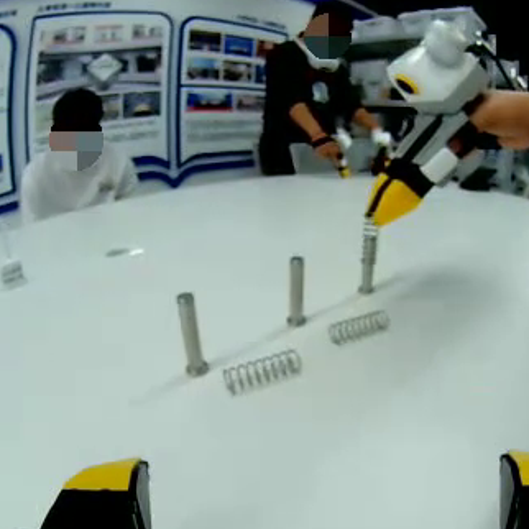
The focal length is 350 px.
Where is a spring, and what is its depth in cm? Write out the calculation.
Position in the image: (255, 373)
Opposite edges: (225, 383), (300, 360)
Apparent size = √((300 − 225)² + (383 − 360)²) = 78 px
Actual size ≈ 5.6 cm
Distance from the camera = focal length × actual size ÷ apparent size = 350 × 5.6 ÷ 78 = 25.1 cm
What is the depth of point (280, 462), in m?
0.17
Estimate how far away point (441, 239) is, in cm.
57.5
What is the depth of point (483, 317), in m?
0.32
